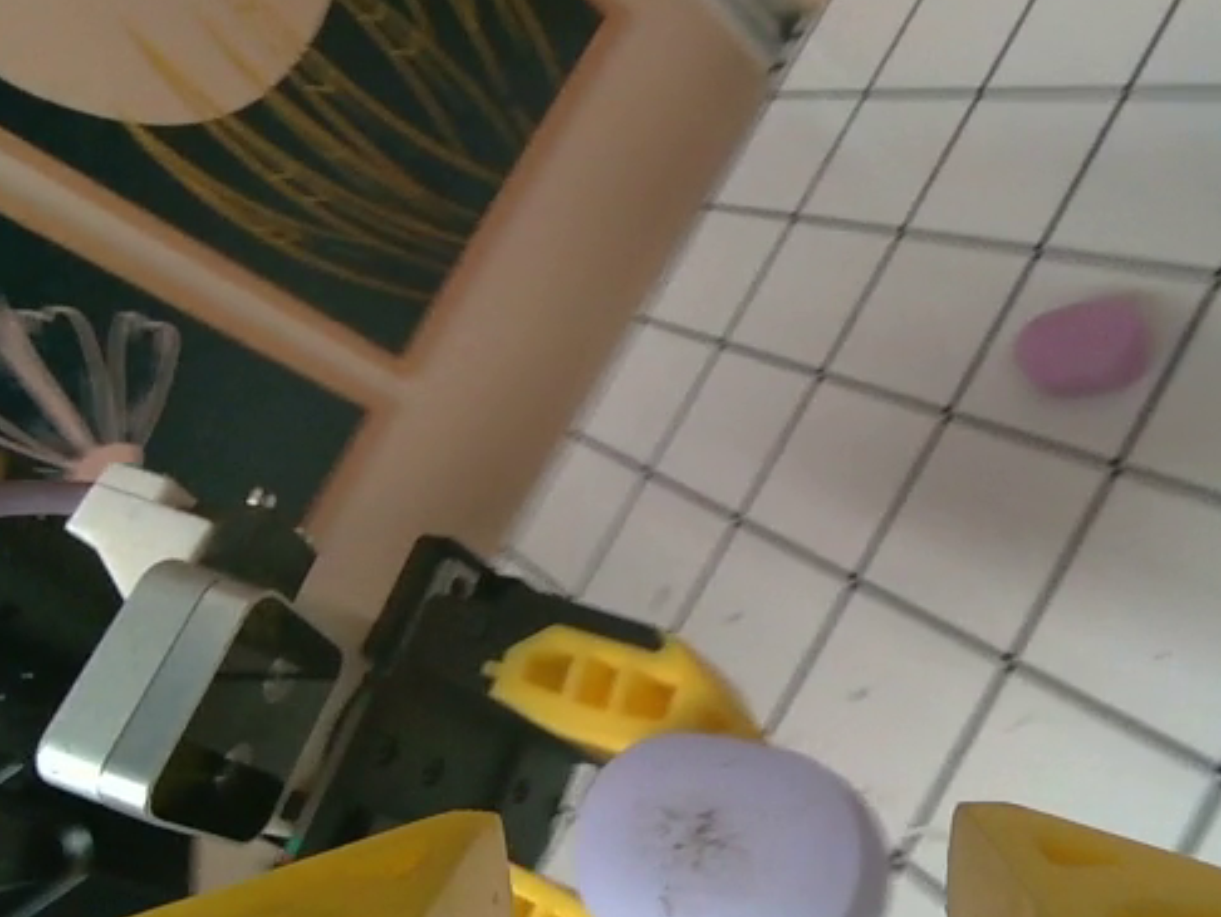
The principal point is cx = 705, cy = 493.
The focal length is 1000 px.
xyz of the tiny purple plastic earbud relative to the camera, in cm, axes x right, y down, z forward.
(17.3, -6.9, 45.5)
